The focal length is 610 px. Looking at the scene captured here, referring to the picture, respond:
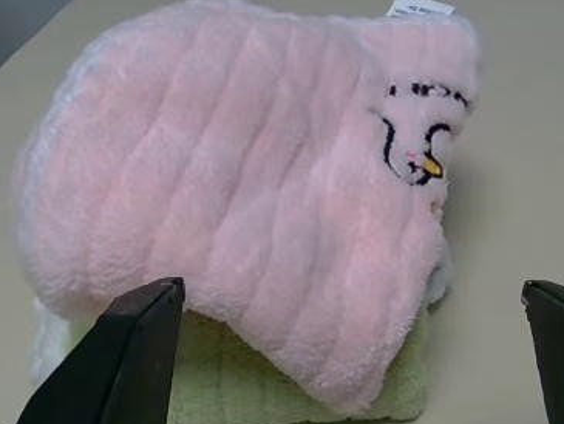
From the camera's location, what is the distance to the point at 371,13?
1.697 feet

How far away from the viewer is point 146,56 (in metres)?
0.165

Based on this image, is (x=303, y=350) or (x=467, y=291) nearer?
(x=303, y=350)

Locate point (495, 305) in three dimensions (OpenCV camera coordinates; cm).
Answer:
(7.7, 3.4, 21.7)

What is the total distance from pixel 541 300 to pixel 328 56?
0.114 meters

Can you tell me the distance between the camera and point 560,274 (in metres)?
0.223

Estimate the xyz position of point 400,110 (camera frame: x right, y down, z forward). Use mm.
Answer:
(37, -31, 190)

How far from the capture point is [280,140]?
6.67 inches

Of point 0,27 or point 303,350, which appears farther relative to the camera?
point 0,27

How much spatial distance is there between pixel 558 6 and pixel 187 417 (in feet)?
1.379

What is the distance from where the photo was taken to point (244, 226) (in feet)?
0.498

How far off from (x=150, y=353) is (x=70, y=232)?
5.6cm

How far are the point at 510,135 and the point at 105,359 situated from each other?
0.901 feet

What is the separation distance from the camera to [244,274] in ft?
0.479

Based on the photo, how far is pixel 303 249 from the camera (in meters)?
0.154

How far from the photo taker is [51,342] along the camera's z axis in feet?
0.647

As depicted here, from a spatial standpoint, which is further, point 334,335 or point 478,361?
point 478,361
